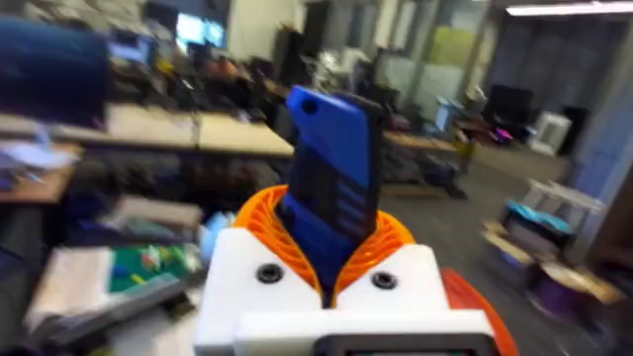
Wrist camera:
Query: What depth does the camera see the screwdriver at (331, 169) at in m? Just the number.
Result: 0.14
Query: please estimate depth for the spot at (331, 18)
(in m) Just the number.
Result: 4.78
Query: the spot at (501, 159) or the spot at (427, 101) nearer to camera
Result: spot at (427, 101)
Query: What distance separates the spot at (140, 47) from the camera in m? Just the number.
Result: 3.90
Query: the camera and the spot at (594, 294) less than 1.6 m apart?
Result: No
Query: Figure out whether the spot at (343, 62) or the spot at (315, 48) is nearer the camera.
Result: spot at (343, 62)
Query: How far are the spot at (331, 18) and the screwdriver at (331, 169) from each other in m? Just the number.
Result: 5.07
